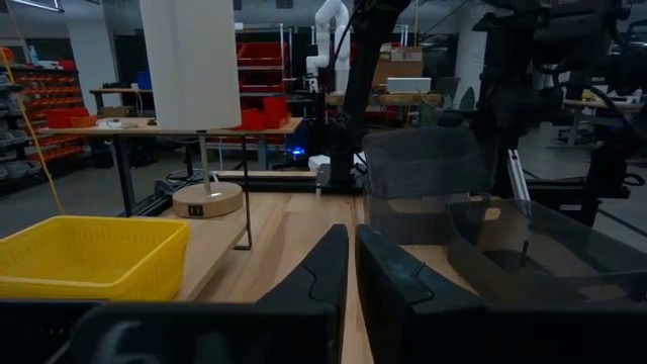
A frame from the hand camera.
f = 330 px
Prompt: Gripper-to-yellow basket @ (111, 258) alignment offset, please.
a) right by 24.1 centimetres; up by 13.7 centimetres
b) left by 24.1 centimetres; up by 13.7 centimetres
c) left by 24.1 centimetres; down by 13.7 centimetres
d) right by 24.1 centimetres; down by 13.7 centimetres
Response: c

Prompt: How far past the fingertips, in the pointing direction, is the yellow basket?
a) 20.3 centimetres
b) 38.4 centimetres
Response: a

